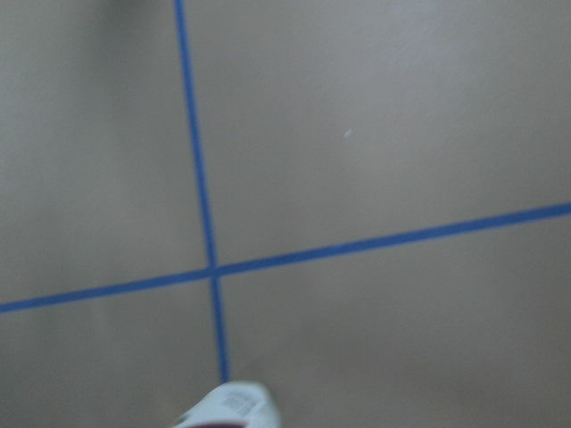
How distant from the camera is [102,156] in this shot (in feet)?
1.467

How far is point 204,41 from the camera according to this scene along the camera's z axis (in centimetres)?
41.9

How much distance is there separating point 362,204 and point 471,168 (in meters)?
0.097

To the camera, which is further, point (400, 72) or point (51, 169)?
point (51, 169)

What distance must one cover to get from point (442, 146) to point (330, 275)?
0.153 meters

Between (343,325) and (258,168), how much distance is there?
0.170 meters

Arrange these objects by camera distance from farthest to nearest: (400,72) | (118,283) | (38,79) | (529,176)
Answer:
(38,79)
(118,283)
(400,72)
(529,176)

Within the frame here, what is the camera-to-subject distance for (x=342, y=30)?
1.269 ft

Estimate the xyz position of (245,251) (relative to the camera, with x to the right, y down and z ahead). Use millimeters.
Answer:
(-39, 39, 405)

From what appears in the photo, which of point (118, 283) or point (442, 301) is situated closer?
point (442, 301)

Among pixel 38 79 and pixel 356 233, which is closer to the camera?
pixel 356 233

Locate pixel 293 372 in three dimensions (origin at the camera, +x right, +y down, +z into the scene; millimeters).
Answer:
(8, 152, 390)

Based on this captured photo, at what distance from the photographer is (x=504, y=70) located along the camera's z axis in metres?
0.349

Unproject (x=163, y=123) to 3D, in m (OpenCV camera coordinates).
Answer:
(-0.128, -0.093, 0.431)

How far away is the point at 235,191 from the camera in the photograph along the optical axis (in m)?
0.410

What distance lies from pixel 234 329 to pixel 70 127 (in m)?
0.288

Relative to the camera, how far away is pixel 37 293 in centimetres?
45.7

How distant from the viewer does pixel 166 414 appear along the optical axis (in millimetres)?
417

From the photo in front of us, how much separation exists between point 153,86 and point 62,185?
151mm

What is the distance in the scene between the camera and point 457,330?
0.356 m

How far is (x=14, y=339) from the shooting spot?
1.518ft

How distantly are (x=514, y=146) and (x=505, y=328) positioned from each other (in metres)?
0.153

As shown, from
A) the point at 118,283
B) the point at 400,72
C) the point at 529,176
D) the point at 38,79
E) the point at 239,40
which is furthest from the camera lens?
the point at 38,79
